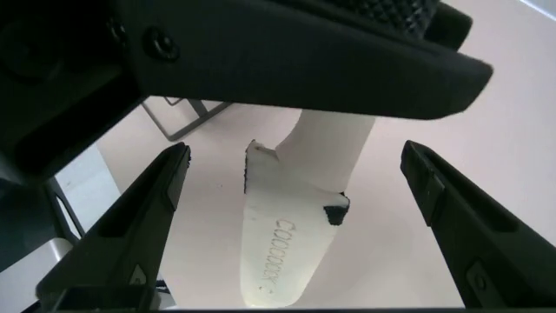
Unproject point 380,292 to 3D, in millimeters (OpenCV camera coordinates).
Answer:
(85, 111, 235)

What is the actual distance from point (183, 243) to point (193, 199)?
43mm

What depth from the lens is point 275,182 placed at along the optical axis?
0.102 meters

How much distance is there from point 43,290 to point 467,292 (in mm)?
107

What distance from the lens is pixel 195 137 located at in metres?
0.306

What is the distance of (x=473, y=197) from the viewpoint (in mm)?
84

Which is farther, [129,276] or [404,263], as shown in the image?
[404,263]

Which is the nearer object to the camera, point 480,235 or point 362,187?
point 480,235

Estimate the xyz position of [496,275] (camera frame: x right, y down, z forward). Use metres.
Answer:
(0.053, 0.028, 0.068)

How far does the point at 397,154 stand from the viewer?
0.276m

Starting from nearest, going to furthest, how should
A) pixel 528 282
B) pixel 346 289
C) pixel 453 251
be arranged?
pixel 528 282 < pixel 453 251 < pixel 346 289

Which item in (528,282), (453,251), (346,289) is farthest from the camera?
(346,289)

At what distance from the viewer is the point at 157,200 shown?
0.301ft

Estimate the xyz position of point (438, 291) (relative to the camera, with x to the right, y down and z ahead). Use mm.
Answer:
(132, 108, 231)

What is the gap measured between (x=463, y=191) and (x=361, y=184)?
18.3cm

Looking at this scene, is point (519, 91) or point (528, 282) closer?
point (528, 282)

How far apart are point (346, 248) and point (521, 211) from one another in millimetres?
157

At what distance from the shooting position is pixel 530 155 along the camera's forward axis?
262 mm

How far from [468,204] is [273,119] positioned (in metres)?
0.236

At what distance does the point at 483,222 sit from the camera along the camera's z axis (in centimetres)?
7.7

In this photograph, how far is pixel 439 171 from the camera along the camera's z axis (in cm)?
9.7

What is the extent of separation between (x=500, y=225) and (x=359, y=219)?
7.35 inches

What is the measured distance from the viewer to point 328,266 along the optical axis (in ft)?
0.813
